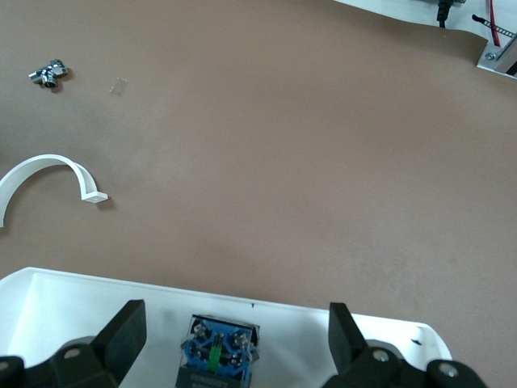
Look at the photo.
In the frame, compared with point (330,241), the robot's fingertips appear lower.
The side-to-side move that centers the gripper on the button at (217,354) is 11 mm to the left.
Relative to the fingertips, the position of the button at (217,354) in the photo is lower.
